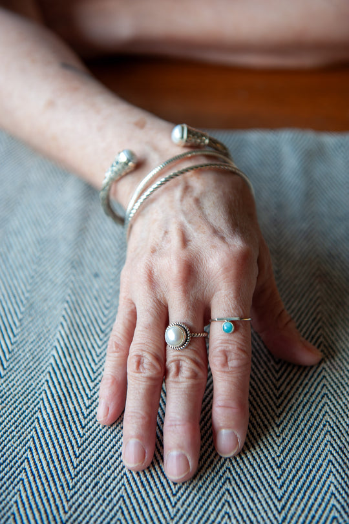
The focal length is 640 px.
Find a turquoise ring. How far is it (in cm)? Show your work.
Location: (229, 322)
Edges: (210, 322), (251, 319)
Size in the image = sqrt((251 - 210)^2 + (322 - 319)^2) = 41 px
Real size ≈ 1.9 cm
Depth = focal length * real size / size in the image = 640 * 1.9 / 41 = 29.7 cm
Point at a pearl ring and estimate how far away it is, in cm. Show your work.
Location: (179, 335)
Edges: (165, 336), (207, 334)
Size in the image = sqrt((207 - 165)^2 + (336 - 334)^2) = 42 px
Real size ≈ 2.0 cm
Depth = focal length * real size / size in the image = 640 * 2.0 / 42 = 30.5 cm
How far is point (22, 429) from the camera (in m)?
0.299
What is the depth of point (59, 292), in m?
0.359
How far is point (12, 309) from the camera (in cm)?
35.0
